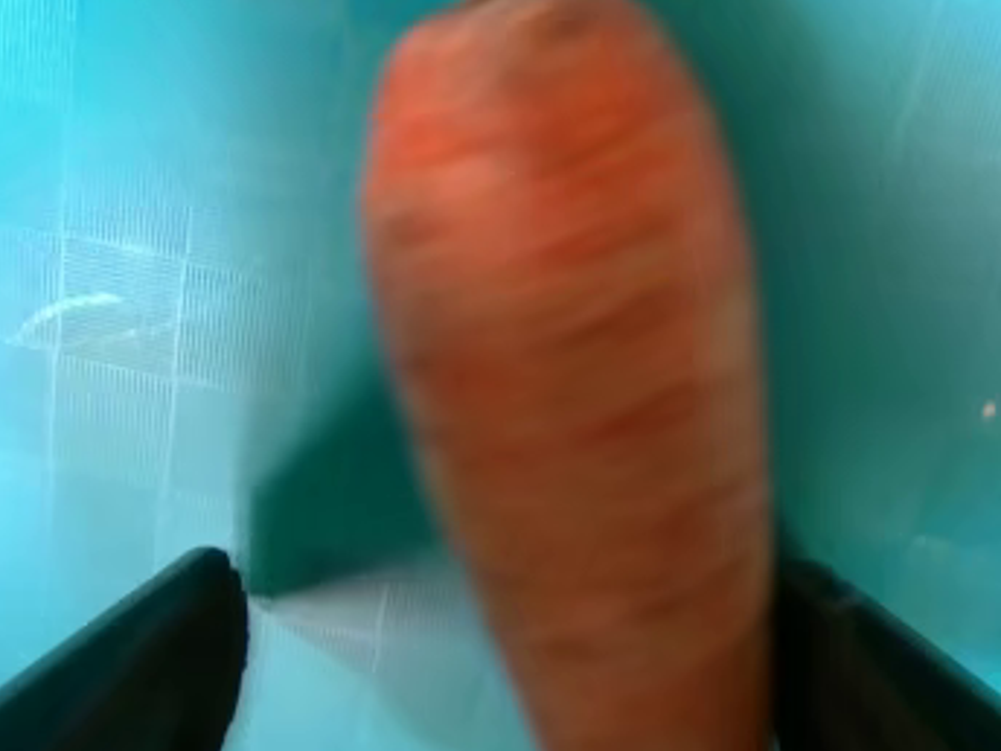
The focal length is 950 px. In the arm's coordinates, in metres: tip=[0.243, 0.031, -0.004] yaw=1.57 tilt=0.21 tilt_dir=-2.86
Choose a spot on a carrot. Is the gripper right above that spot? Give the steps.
Carrot: at (554, 231)
Spot straight below the gripper: (499, 602)
Offset right in the picture ≈ 0.004 m
Offset up in the picture ≈ 0.040 m
Picture right, in the arm's axes = (cos(yaw), sin(yaw)) = (cos(1.57), sin(1.57)) = (0.001, 1.000)
Picture up, in the arm's axes = (-sin(yaw), cos(yaw)) = (-1.000, 0.001)
Move = offset right × picture right + offset up × picture up = 0.004 × (0.001, 1.000) + 0.040 × (-1.000, 0.001) = (-0.040, 0.004) m
Goal = tip + move = (0.243, 0.031) + (-0.040, 0.004) = (0.203, 0.035) m
Distance to move = √((-0.040)² + 0.004²) = 0.040 m
Lined up (within 0.02 m)? 0.040 ≥ 0.02, so no
